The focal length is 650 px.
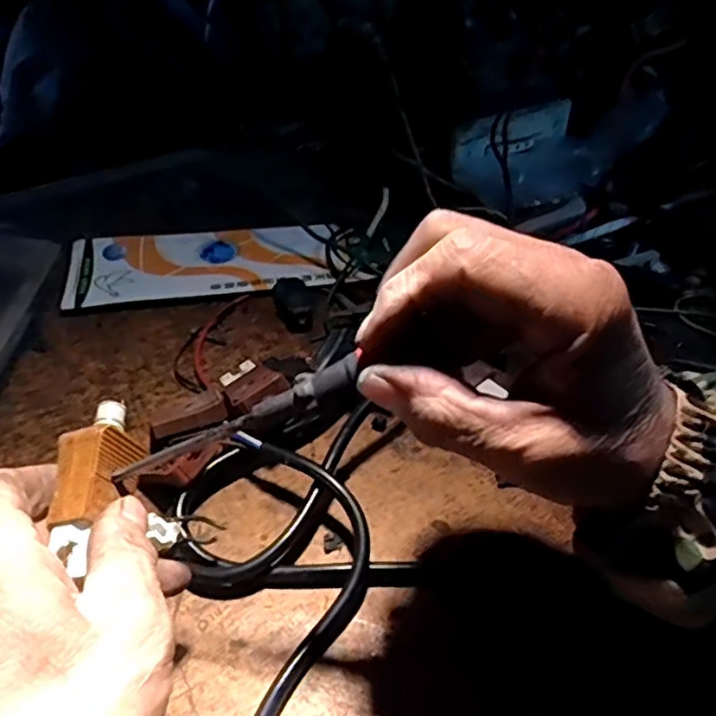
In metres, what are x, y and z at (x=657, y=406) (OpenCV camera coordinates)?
(0.104, 0.017, 0.217)

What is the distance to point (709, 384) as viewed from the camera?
249 mm

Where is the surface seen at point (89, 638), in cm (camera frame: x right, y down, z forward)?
(-7.8, 8.2, 19.2)

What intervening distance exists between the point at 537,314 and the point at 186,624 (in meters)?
0.215

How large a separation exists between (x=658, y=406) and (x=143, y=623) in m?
0.183

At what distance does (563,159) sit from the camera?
53.7 cm

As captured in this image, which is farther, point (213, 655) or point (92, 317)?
point (92, 317)

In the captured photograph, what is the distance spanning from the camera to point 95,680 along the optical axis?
18.5cm

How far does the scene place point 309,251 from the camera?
50.7 centimetres

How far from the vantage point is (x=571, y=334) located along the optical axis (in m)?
0.197

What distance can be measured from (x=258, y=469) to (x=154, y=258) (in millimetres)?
222

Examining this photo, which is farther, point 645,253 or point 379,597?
point 645,253

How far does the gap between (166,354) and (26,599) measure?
0.840ft

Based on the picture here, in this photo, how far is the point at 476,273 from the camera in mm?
195

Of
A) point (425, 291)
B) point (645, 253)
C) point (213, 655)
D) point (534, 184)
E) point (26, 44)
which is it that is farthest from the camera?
point (26, 44)

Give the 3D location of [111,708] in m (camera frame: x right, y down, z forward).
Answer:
(-0.069, 0.098, 0.183)

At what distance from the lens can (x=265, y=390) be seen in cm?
35.1

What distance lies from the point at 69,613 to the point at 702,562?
0.204 meters

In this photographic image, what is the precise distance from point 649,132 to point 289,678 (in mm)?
520

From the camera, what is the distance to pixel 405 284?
0.670ft

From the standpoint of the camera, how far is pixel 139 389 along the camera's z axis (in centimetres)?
41.1

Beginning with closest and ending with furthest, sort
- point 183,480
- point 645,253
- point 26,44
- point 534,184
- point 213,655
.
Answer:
1. point 213,655
2. point 183,480
3. point 645,253
4. point 534,184
5. point 26,44

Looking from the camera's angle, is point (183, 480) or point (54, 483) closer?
point (54, 483)
